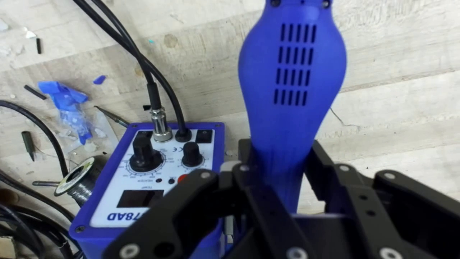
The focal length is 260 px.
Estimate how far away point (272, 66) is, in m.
0.125
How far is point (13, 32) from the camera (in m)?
0.231
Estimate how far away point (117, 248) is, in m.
0.079
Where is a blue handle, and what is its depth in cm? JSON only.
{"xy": [293, 55], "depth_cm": 12.0}
